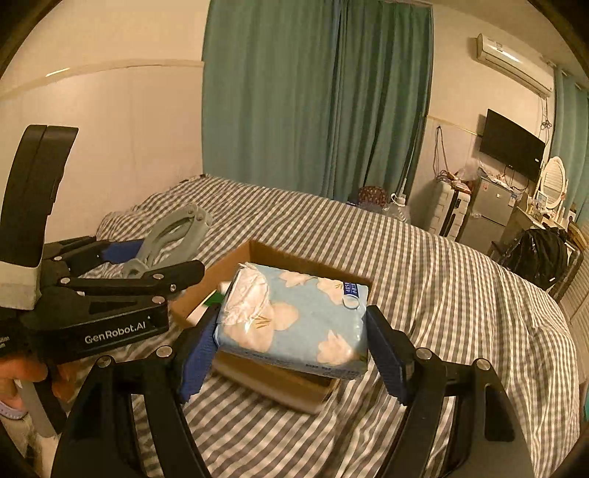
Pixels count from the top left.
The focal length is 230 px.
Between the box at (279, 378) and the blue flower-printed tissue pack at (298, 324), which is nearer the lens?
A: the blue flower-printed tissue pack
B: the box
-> A
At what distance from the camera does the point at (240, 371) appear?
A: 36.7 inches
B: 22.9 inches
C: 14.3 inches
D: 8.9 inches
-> D
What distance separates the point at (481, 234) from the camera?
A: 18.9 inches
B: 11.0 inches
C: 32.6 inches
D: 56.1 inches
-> D
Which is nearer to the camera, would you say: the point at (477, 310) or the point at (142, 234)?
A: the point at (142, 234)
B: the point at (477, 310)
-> B
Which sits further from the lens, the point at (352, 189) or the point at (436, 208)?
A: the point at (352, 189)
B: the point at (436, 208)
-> A
